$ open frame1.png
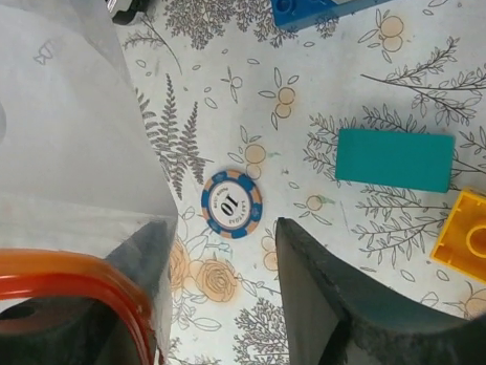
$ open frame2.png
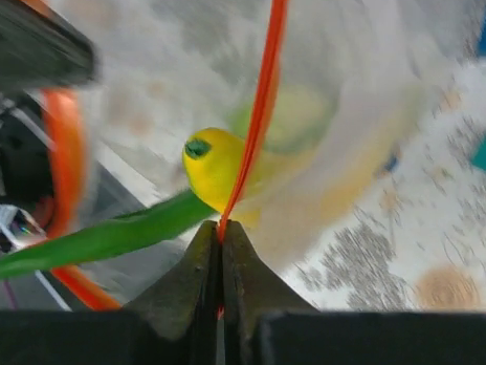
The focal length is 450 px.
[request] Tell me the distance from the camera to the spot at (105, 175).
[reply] 18.8 in
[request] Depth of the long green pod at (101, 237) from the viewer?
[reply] 6.4 in
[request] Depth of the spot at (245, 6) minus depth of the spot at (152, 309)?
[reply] 13.8 in
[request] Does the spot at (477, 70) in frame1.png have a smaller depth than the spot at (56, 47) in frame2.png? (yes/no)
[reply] no
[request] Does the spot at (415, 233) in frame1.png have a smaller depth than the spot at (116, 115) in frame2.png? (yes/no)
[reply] yes
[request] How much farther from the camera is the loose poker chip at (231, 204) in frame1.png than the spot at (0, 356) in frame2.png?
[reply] 9.2 in
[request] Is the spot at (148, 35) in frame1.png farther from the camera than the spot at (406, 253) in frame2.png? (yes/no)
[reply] no
